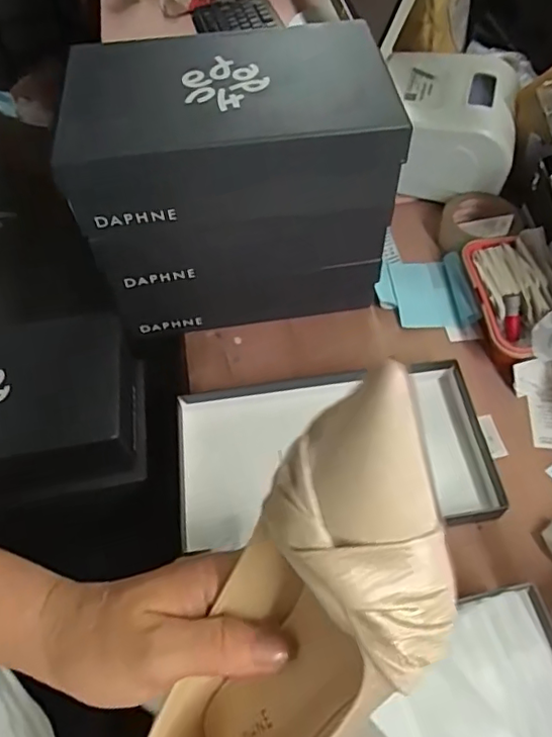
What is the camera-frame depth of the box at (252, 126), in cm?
55.0
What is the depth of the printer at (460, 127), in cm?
80.3
